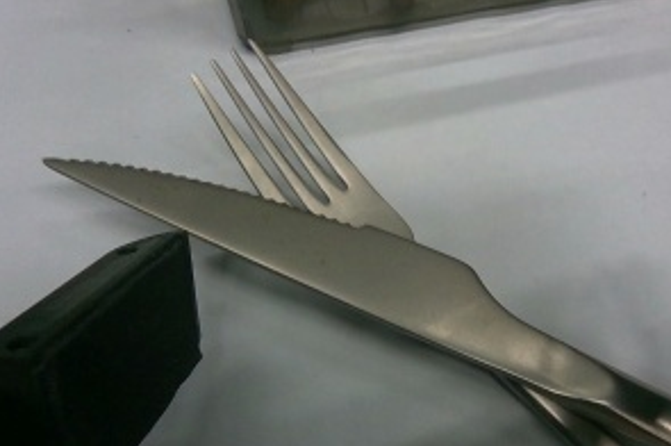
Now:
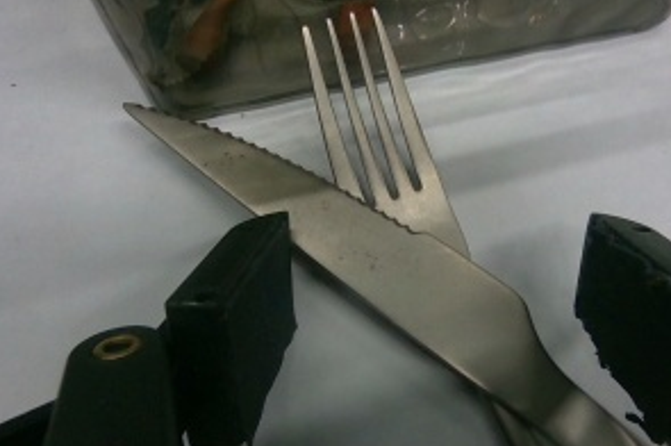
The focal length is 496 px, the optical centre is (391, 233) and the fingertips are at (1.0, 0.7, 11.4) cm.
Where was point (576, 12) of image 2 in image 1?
out of view
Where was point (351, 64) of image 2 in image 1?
[402, 9]
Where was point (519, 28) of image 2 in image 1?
out of view
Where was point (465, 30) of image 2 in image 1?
out of view
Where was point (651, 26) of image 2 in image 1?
out of view
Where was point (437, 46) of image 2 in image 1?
out of view
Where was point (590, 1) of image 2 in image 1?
out of view
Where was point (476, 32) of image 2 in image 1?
out of view
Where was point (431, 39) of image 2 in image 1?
out of view
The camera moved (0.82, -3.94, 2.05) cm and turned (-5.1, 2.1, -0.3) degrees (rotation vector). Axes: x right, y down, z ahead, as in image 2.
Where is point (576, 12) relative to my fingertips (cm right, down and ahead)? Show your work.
In image 1: out of view, so can't triangulate
Depth by eye ≈ 12.8 cm
Right of the camera = (x - centre x) * depth / focal length = (576 - 391) * 12.8 / 496 = 4.8 cm
Down from the camera = (y - centre y) * depth / focal length = (12 - 233) * 12.8 / 496 = -5.7 cm
Offset = (right, down, depth) - fingertips = (4.8, -5.7, 12.8) - (1.0, 0.7, 11.4) = (3.8, -6.4, 1.4) cm
Between the fingers? no
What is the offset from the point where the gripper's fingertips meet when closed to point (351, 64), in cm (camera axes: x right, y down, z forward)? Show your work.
In image 1: (402, 9)
Lens distortion: small
With the camera's turn undone = (402, 9) rotated by (5.1, -2.1, 0.3) degrees = (385, -46)
Disparity in y = -46 - 64 = -110 px
Pixels from centre = -46 - 233 = -279 px
Depth = (focal length * move down - pixels from centre * move ahead) / disparity = (496 * (-3.94) - (-279) * 2.05) / (-110) = (-1954.24 - (-571.95)) / (-110) = -1382.29 / (-110) = 12.6 cm
Right of the camera = (x - centre x) * depth / focal length = (351 - 391) * 12.6 / 496 = -1.0 cm
Down from the camera = (y - centre y) * depth / focal length = (64 - 233) * 12.6 / 496 = -4.3 cm
Offset = (right, down, depth) - fingertips = (-1.0, -4.3, 12.6) - (1.0, 0.7, 11.4) = (-2.0, -5.0, 1.2) cm
Between the fingers? no
